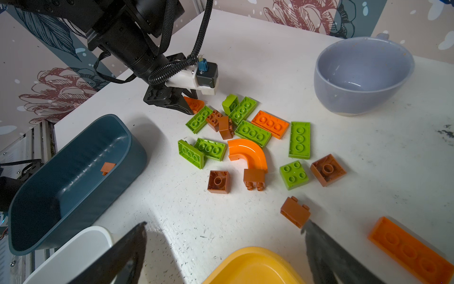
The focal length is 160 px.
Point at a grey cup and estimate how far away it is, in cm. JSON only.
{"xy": [363, 73], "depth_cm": 28.0}
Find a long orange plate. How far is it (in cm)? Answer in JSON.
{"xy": [412, 251], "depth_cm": 17.6}
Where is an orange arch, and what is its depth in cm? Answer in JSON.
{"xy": [247, 155], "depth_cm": 28.4}
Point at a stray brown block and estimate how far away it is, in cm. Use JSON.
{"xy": [294, 211], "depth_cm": 20.7}
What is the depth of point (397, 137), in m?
0.246
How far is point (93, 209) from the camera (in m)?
0.287
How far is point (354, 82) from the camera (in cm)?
29.5
